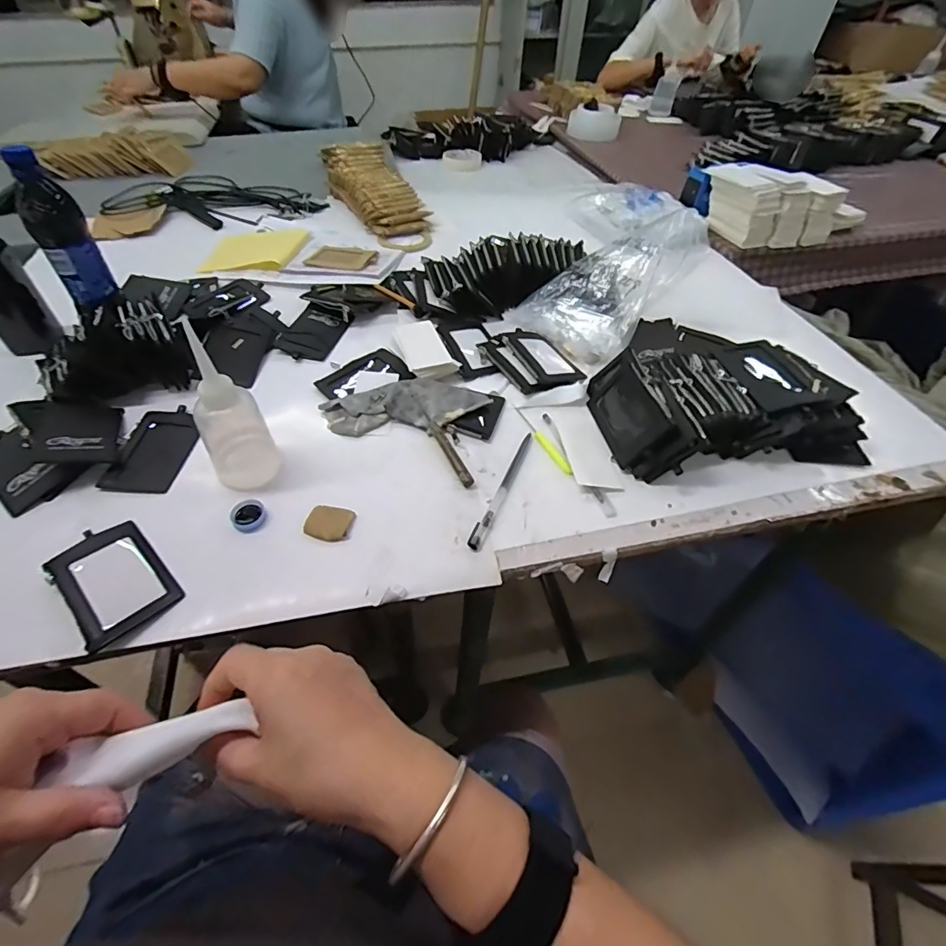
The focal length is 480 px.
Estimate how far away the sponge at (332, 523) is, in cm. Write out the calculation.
Opposite edges: (304, 523), (354, 523)
Physical size parallel to the image plane ≈ 4.7 cm
Size in the image = 354 - 304 = 50 px
Distance from the camera = focal length * physical size / size in the image = 480 * 4.7 / 50 = 45.1 cm
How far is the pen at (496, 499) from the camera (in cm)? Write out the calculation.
Opposite edges: (532, 433), (470, 549)
Physical size parallel to the image plane ≈ 13.3 cm
Size in the image = sqrt((532 - 470)^2 + (549 - 433)^2) = 132 px
Distance from the camera = focal length * physical size / size in the image = 480 * 13.3 / 132 = 48.4 cm
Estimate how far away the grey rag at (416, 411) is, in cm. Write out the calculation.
Opposite edges: (321, 409), (492, 400)
Physical size parallel to the image plane ≈ 19.8 cm
Size in the image = sqrt((492 - 321)^2 + (409 - 400)^2) = 171 px
Distance from the camera = focal length * physical size / size in the image = 480 * 19.8 / 171 = 55.6 cm
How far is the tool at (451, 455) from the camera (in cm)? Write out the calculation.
Opposite edges: (430, 423), (472, 486)
Physical size parallel to the image plane ≈ 8.0 cm
Size in the image = sqrt((472 - 430)^2 + (486 - 423)^2) = 76 px
Distance from the camera = focal length * physical size / size in the image = 480 * 8.0 / 76 = 50.5 cm
